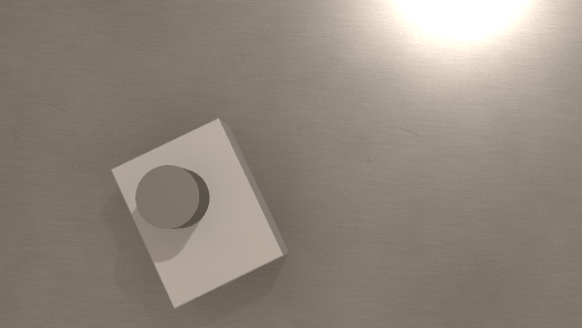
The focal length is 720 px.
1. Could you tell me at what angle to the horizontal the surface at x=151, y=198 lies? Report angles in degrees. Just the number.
0
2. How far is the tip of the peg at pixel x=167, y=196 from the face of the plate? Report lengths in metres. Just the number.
0.02
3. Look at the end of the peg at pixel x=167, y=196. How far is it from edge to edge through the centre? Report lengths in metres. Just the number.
0.03
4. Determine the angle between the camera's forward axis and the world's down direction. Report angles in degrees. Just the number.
7
